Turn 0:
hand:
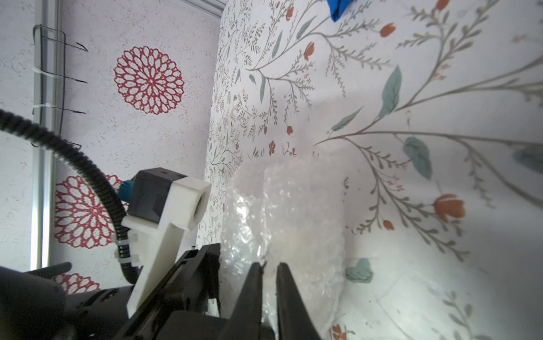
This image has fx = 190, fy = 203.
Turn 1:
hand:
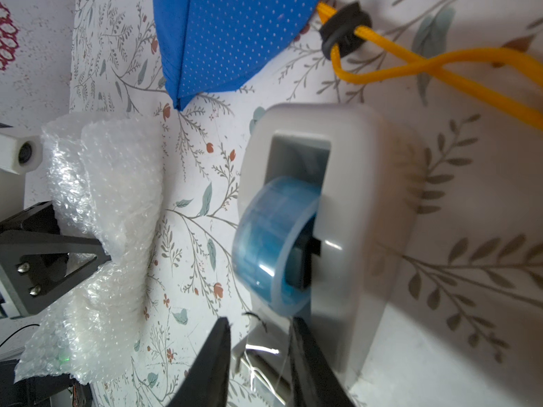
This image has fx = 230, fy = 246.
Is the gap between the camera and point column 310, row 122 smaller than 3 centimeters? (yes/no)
No.
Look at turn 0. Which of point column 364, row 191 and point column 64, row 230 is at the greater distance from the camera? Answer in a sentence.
Of point column 364, row 191 and point column 64, row 230, the camera is farther from point column 64, row 230.
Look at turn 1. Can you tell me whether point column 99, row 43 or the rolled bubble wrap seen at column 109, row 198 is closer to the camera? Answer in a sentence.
Point column 99, row 43 and the rolled bubble wrap seen at column 109, row 198 differ in depth, and the closer of them is the rolled bubble wrap seen at column 109, row 198.
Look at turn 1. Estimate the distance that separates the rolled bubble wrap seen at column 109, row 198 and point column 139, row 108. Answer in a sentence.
A straight line from the rolled bubble wrap seen at column 109, row 198 to point column 139, row 108 would be 14.5 centimeters long.
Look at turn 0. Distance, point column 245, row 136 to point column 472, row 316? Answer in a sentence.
Taking depth into account, point column 245, row 136 and point column 472, row 316 are 29.3 centimeters apart.
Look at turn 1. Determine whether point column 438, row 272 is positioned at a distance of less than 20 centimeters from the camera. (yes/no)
Yes.
